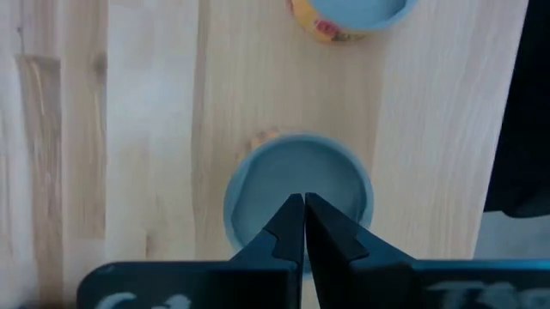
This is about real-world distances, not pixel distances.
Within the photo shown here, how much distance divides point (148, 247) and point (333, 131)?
0.261m

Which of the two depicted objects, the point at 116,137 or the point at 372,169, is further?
the point at 116,137

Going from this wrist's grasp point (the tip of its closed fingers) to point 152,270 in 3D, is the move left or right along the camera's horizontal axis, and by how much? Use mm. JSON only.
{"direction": "left", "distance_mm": 26}

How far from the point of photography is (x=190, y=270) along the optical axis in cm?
3.5

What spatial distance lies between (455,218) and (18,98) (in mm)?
404

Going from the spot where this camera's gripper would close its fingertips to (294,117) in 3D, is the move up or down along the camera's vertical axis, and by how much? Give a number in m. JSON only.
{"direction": "up", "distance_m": 0.043}

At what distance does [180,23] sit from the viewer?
0.936 feet

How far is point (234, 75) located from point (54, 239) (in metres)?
0.295

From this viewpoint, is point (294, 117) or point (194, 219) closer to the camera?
point (294, 117)

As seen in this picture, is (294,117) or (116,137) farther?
(116,137)

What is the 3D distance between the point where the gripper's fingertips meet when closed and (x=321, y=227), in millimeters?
30

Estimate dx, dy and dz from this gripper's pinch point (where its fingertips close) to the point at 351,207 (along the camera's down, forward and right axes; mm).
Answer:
(1, 5, 20)

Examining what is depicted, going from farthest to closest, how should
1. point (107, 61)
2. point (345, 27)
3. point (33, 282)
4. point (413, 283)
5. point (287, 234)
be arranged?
point (33, 282)
point (107, 61)
point (345, 27)
point (287, 234)
point (413, 283)

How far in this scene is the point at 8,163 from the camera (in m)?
0.283

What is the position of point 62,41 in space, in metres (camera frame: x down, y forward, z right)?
(-0.115, 0.273, -0.214)

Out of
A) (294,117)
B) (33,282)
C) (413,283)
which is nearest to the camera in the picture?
(413,283)

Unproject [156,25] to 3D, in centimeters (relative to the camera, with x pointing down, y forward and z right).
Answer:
(-13.5, 28.2, -12.4)

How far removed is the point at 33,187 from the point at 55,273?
99mm

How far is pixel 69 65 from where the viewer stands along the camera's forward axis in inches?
10.92

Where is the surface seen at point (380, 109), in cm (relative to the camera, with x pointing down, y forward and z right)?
(-3.0, 17.1, 6.3)

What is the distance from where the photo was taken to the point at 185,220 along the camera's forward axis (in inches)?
12.46

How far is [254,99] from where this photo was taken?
160 mm

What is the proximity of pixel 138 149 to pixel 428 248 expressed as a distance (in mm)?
284

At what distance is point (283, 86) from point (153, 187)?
0.708ft

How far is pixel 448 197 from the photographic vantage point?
0.187 metres

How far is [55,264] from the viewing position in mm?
304

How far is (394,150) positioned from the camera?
0.176m
